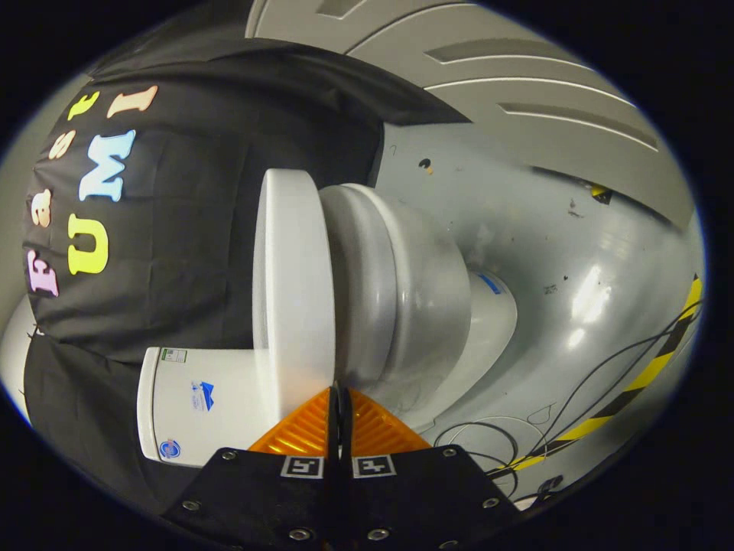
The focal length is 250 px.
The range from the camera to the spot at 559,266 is 13 inches.
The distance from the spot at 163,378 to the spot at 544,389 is 28 inches.
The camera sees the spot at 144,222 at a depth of 27 inches.
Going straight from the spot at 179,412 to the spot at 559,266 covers 29 inches.
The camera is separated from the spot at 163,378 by 13 inches.
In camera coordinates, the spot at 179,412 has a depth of 12 inches.
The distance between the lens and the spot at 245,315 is 39 inches.
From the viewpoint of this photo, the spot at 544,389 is 12 inches away.
